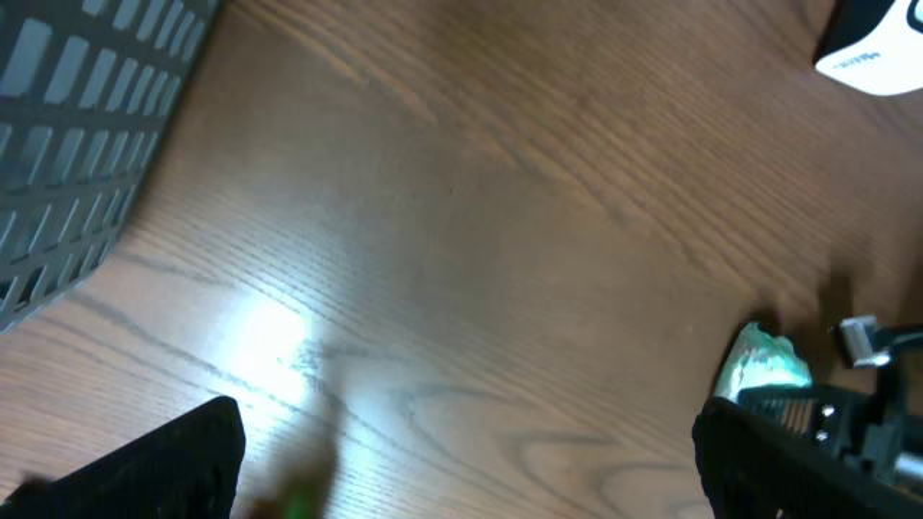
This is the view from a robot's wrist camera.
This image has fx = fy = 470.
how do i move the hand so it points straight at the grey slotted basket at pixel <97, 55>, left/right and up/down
0.151m to the left; 0.064m up
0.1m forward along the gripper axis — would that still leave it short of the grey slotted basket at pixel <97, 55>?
Yes
